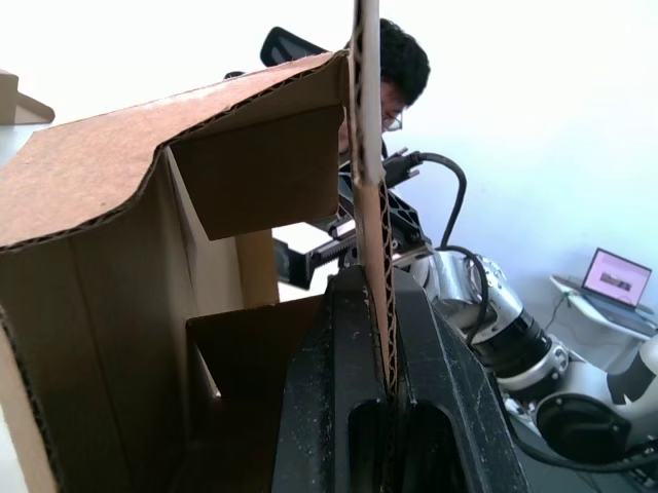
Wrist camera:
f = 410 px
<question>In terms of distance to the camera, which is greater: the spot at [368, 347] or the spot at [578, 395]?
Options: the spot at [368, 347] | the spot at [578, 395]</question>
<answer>the spot at [578, 395]</answer>
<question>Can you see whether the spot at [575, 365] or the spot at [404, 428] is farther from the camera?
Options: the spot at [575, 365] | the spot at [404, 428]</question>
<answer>the spot at [575, 365]</answer>
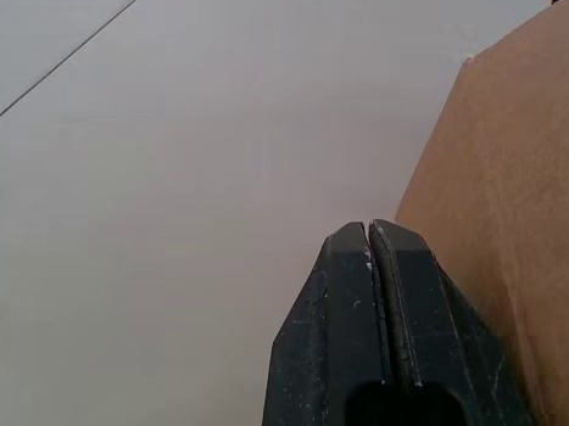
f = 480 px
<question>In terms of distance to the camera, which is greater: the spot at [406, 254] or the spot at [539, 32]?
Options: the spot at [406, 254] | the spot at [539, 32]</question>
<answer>the spot at [539, 32]</answer>
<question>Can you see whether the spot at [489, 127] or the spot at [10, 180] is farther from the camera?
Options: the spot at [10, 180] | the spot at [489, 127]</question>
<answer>the spot at [10, 180]</answer>
